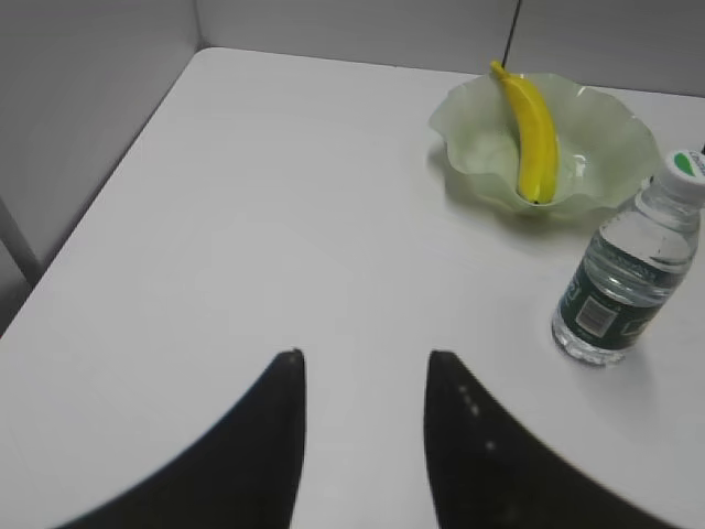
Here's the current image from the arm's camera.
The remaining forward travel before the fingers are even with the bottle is 21.0 centimetres.
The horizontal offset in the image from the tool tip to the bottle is 16.7 centimetres to the right.
